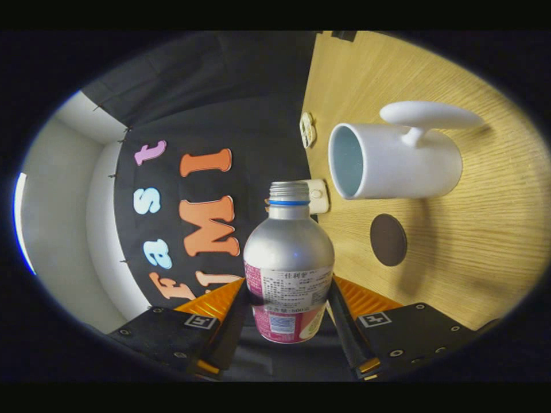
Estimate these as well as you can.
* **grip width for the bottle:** 5.7 cm.
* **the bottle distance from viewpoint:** 10.5 cm.
